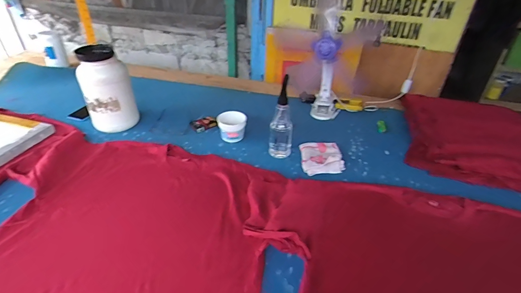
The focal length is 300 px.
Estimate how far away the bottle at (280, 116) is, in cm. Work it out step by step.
Edges: (286, 74), (280, 158)
Real span ≈ 25.9 cm
Apparent span = √((286 - 280)² + (158 - 74)²) = 84 px
Depth = focal length × real span / apparent span = 300 × 25.9 / 84 = 92.5 cm
